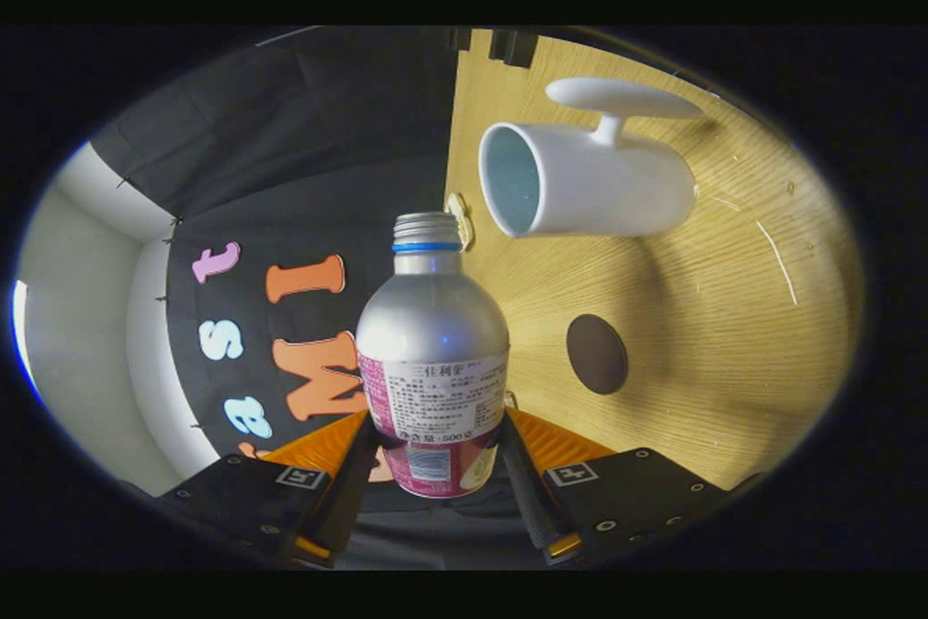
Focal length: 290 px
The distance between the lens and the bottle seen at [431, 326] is 100 mm.
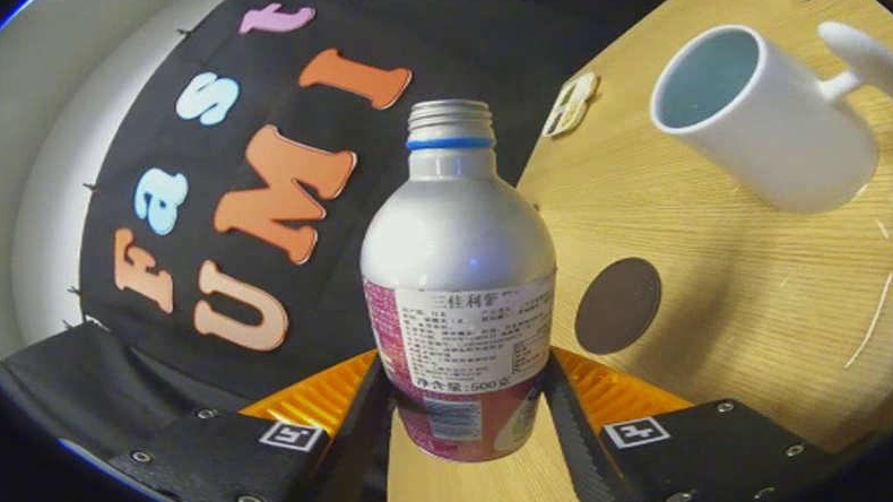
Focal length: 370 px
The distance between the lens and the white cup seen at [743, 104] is 89 mm.
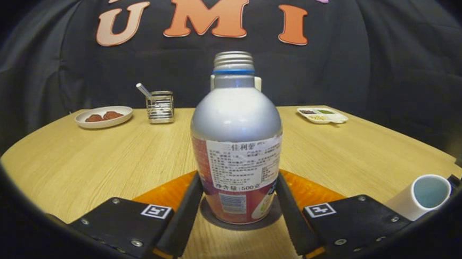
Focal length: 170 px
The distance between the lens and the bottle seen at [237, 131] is 99 mm.
